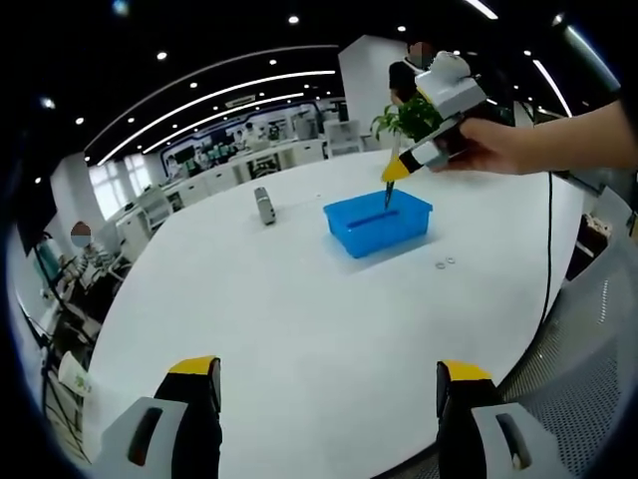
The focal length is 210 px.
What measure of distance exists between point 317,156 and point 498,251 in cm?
261.0

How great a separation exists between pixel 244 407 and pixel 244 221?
48.3 centimetres

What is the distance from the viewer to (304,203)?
0.57 meters

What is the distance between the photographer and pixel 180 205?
224.6 centimetres

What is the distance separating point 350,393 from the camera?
16.9 centimetres

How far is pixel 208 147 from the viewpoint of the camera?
4.09 meters

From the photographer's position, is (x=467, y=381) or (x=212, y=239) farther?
(x=212, y=239)

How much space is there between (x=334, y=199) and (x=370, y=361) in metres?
0.45

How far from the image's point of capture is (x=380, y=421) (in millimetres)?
141

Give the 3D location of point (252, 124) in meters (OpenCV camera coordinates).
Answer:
(-1.957, -3.399, 4.223)

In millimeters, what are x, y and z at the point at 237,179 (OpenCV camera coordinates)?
(-1223, -1061, 2435)

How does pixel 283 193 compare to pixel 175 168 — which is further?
pixel 175 168

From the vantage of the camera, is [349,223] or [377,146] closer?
[349,223]

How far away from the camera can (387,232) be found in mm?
322

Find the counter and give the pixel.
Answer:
(300, 298)

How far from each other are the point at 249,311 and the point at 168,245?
497 mm

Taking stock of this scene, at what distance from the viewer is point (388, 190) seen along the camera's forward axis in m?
0.29

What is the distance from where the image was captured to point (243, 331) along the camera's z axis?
24.5 cm

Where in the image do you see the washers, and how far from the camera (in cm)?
[441,265], 28.6 cm
